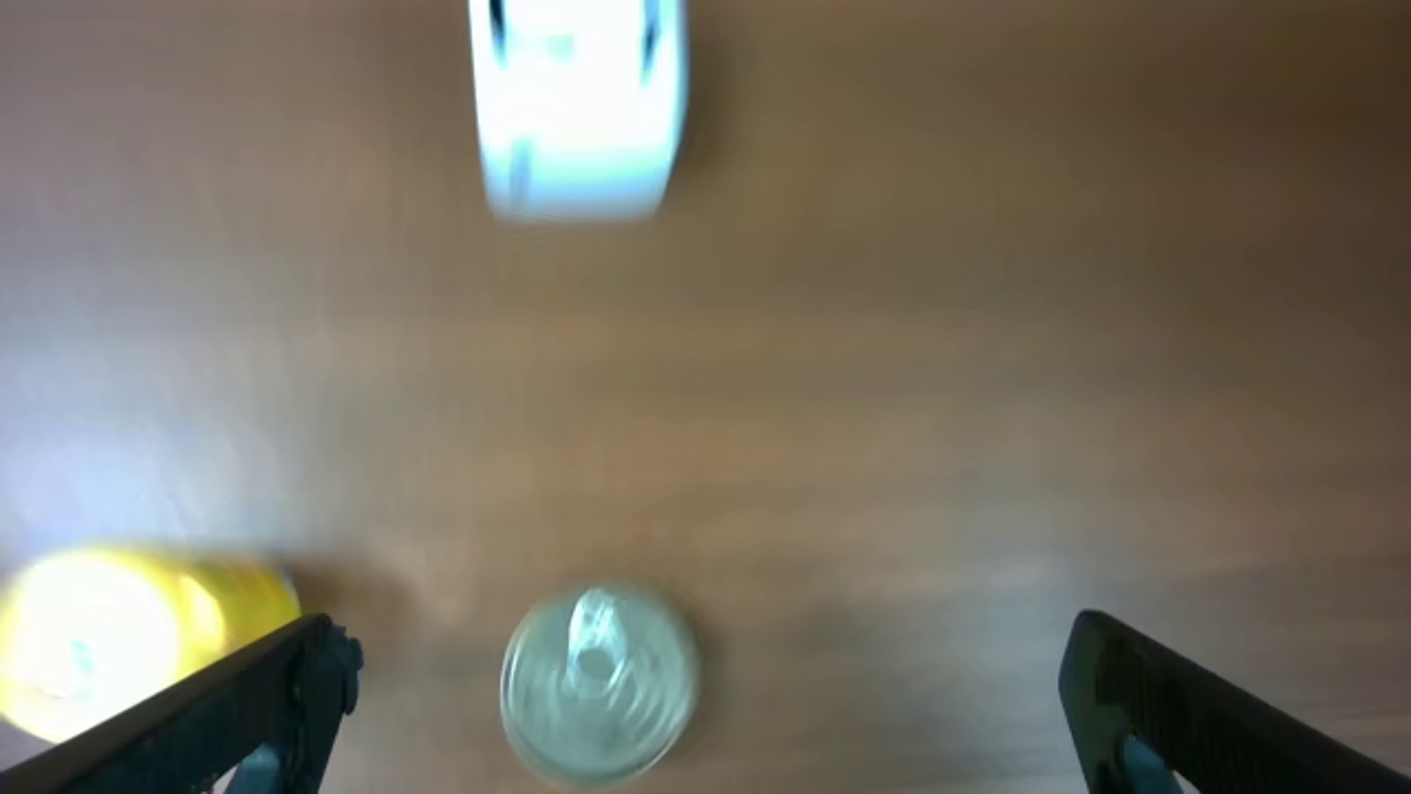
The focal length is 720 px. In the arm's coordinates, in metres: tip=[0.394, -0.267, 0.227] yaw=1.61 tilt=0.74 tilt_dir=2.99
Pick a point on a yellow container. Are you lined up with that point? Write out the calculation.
Yellow container: at (111, 640)
Where the gripper would land if it went straight down: (614, 614)
Gap right in the picture ≈ -0.148 m
Gap up in the picture ≈ -0.007 m
Picture right, in the arm's axes = (cos(yaw), sin(yaw)) = (cos(1.61), sin(1.61)) = (-0.039, 0.999)
Picture up, in the arm's axes = (-sin(yaw), cos(yaw)) = (-0.999, -0.039)
Move = gap right × picture right + gap up × picture up = -0.148 × (-0.039, 0.999) + (-0.007) × (-0.999, -0.039) = (0.013, -0.148) m
New position = tip + move = (0.394, -0.267) + (0.013, -0.148) = (0.407, -0.415) m
Distance to move = √(0.013² + (-0.148)²) = 0.149 m
Lined up (within 0.02 m)? 0.149 ≥ 0.02, so no
